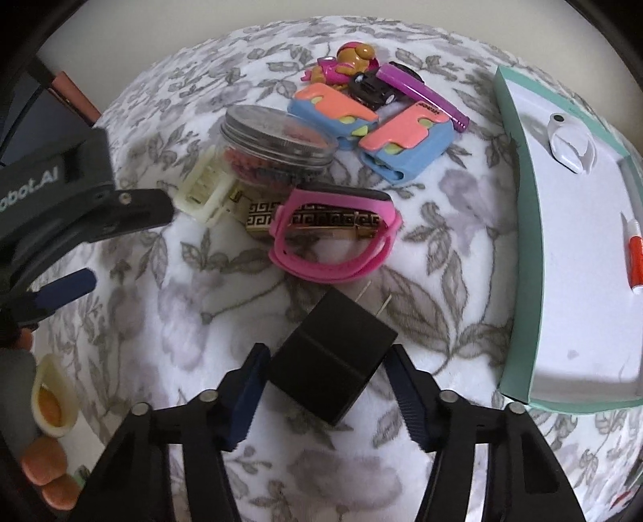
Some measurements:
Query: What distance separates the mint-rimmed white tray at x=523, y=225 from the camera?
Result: Roughly 11.4 cm from the viewpoint.
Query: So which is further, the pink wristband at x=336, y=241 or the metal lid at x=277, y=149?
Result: Probably the pink wristband.
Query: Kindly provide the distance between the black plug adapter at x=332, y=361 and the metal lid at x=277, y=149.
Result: My estimate is 9.9 cm.
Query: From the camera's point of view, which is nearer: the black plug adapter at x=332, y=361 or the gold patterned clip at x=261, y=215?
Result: The black plug adapter is closest.
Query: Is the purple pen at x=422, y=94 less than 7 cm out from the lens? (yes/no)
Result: no
